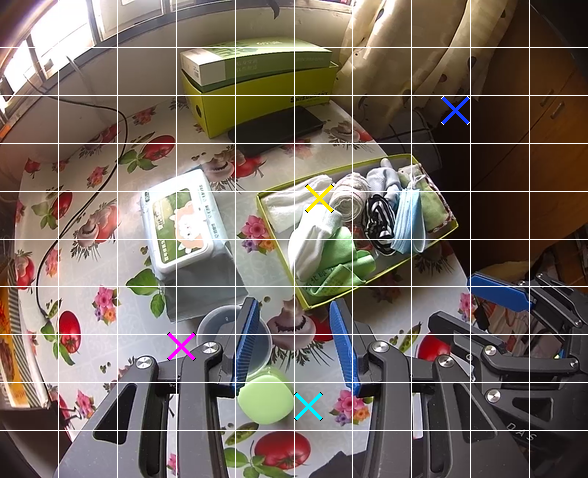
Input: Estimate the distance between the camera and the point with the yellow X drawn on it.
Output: 28.8 cm
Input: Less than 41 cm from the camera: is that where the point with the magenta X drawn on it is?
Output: yes
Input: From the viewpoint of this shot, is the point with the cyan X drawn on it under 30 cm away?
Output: yes
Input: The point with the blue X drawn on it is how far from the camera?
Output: 60.5 cm
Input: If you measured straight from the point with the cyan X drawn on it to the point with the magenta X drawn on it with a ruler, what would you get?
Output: 16.9 cm
